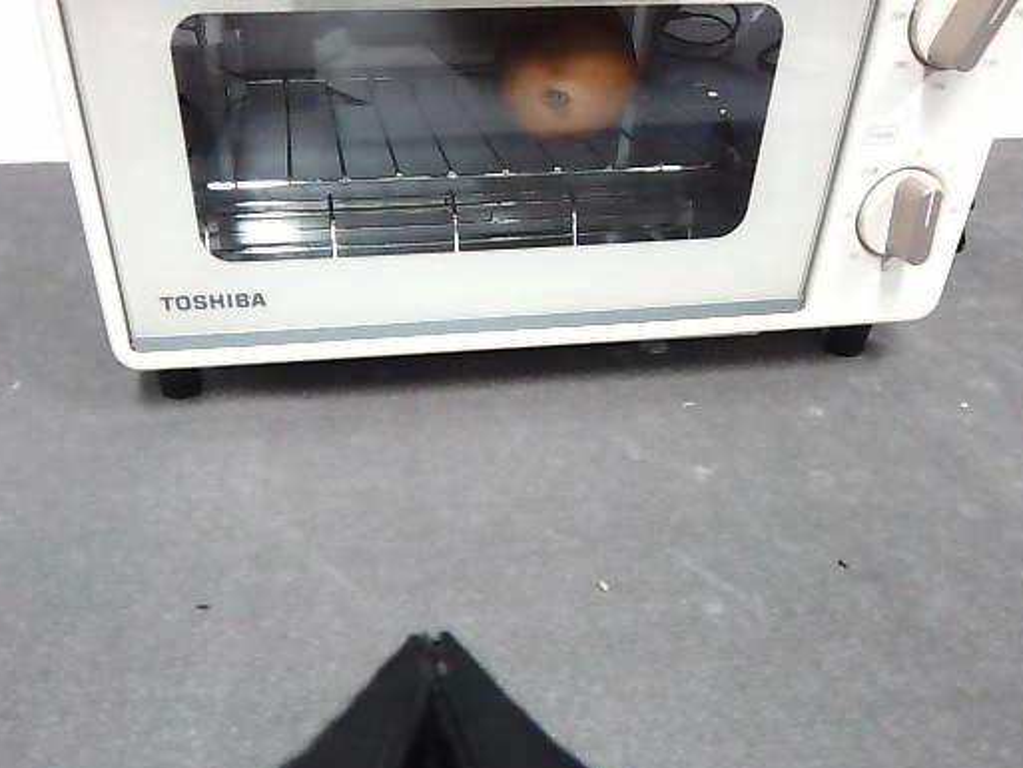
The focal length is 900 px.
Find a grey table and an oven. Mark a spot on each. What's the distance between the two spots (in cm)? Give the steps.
Grey table: at (78, 557), depth ≈ 32.0 cm
Oven: at (495, 290), depth ≈ 38.2 cm
Gap in the image plane ≈ 18.6 cm
Depth gap = 38.2 − 32.0 = 6.2 cm
Straight-line distance = √(gap in the image plane² + depth gap²) = √(18.6² + 6.2²) = 19.6 cm
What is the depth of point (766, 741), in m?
0.25
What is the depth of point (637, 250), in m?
0.38
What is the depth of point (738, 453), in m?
0.37
